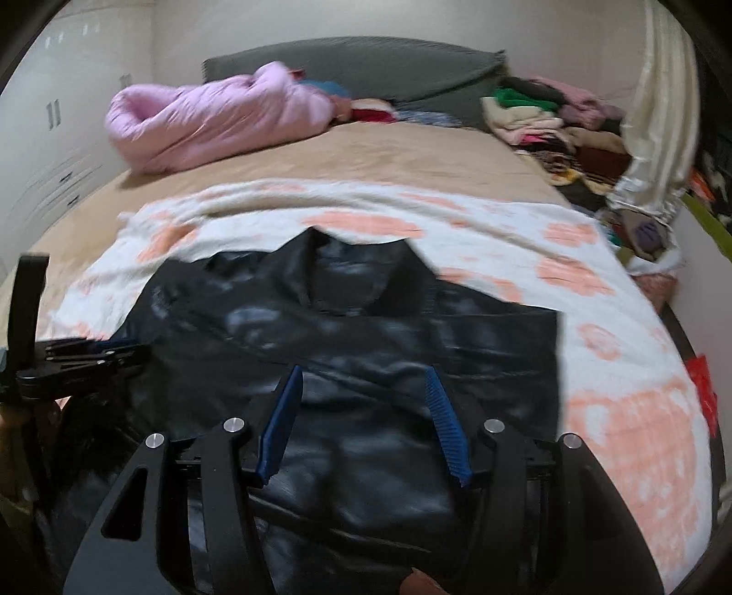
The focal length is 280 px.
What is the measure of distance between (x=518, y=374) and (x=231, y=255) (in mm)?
325

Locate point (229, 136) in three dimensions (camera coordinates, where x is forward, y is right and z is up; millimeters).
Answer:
(737, -447, 543)

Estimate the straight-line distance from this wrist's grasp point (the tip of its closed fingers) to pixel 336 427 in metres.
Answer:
0.06

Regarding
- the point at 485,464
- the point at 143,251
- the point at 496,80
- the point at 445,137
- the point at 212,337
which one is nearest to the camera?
the point at 485,464

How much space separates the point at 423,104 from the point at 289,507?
1924mm

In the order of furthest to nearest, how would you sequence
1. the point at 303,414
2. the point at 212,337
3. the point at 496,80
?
the point at 496,80, the point at 212,337, the point at 303,414

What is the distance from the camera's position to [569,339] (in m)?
0.25

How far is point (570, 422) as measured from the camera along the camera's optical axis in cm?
18.0

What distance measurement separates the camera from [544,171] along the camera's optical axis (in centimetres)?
107.7

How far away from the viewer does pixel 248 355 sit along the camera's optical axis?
0.668ft

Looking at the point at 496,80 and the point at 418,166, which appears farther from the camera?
the point at 496,80

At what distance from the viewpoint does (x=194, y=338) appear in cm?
21.1

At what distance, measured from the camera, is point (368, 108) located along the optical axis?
1.30m

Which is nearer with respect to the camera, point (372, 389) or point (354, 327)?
point (372, 389)

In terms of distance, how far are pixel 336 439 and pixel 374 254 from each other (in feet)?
0.75

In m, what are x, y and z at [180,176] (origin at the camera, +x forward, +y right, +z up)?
(0.705, -0.603, 0.405)

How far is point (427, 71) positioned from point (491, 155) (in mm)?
997

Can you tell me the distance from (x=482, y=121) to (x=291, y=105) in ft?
4.15

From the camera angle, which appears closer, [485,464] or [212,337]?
[485,464]

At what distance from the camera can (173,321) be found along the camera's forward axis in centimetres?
22.6

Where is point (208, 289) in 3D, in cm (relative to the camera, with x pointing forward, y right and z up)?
(25.5, -15.9, 1.1)

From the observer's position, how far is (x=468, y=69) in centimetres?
123.5

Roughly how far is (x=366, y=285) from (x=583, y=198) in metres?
1.49

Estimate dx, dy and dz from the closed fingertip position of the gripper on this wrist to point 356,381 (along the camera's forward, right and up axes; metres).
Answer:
(0.059, -0.007, -0.019)

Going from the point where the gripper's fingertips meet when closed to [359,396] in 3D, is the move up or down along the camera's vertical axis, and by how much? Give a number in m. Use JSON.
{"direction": "down", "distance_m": 0.028}

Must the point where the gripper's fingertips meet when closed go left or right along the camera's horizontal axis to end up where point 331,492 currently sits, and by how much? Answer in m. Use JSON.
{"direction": "left", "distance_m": 0.020}

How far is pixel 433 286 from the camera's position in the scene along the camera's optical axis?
10.79 inches
